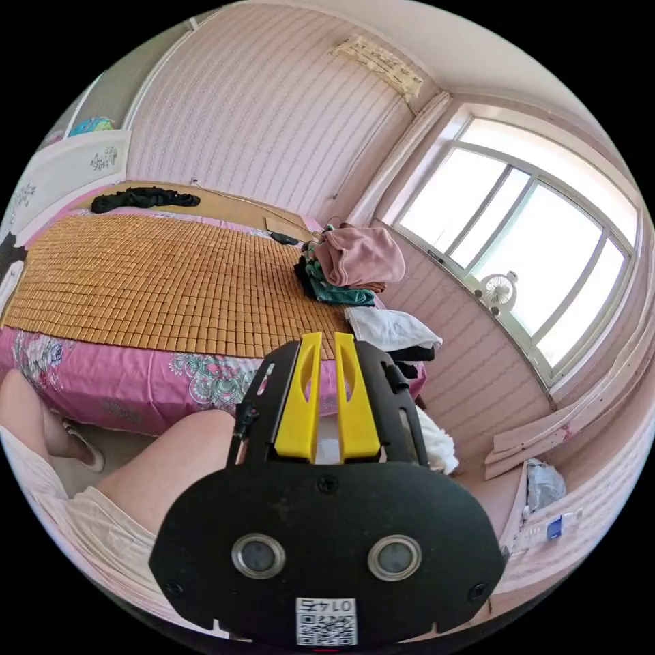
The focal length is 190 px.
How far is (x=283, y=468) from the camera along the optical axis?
0.156 ft

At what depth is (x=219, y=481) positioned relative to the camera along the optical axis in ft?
0.14

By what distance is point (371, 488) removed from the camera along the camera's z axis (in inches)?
1.66

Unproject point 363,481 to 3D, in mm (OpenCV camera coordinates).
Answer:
(10, 41, 44)

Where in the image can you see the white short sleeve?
(389,329)

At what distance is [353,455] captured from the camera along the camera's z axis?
0.06 meters

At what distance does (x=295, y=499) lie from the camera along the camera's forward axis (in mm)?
40

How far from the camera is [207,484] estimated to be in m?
0.04

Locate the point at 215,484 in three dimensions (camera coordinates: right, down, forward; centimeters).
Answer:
(-3.3, 4.5, 4.1)

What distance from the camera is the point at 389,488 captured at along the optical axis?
0.136ft

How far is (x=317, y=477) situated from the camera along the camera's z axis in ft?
0.15
